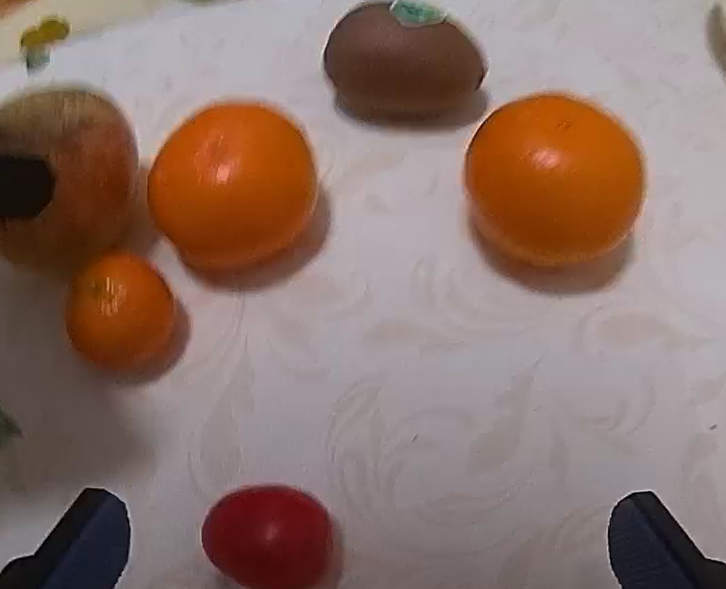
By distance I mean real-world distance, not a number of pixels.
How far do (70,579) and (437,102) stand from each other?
199 mm

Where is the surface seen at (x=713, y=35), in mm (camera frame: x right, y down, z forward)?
(194, -148, 264)

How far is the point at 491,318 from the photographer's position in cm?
18.6

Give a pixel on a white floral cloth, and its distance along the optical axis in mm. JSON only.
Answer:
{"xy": [557, 399], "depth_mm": 170}

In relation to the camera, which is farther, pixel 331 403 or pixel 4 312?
pixel 4 312

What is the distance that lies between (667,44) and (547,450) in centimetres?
22.7

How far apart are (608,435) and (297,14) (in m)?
0.25

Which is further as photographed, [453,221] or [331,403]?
[453,221]

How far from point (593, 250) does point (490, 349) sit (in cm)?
4.5

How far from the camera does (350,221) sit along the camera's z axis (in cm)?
21.0

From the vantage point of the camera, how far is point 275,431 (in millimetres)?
173

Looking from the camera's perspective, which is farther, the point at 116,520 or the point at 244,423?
the point at 244,423

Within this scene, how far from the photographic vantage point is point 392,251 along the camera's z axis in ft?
0.66

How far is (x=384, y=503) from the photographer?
159 millimetres

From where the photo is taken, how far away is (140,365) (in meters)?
0.19

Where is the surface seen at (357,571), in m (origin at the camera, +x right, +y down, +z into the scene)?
(-0.001, 0.076, 0.149)

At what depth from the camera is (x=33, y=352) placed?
19.3cm

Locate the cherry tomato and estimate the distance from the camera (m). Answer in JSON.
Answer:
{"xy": [269, 540], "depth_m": 0.133}

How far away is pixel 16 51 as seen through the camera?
22.55 inches
